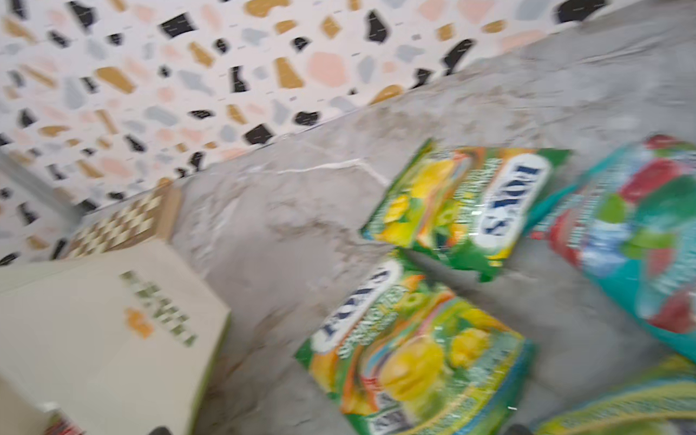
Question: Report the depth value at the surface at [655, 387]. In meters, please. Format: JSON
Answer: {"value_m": 0.189}

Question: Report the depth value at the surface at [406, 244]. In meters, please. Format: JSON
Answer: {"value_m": 0.330}

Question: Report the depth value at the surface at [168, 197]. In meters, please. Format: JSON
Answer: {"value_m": 0.610}

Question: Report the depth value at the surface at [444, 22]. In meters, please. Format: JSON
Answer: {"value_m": 0.502}

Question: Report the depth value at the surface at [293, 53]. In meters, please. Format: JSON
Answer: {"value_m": 0.552}

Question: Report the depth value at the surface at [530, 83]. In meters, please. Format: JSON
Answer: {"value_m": 0.427}

